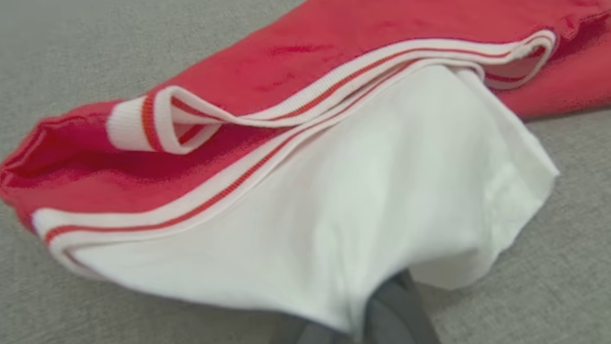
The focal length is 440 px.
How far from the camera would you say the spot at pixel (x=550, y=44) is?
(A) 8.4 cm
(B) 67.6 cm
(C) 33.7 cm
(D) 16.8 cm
(D)
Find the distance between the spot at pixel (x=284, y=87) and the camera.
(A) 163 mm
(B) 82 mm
(A)
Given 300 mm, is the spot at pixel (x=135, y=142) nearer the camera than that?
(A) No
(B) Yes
(B)
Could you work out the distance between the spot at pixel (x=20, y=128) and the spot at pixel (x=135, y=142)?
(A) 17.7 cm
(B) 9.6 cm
(B)
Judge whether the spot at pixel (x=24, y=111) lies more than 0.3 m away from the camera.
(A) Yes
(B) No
(B)
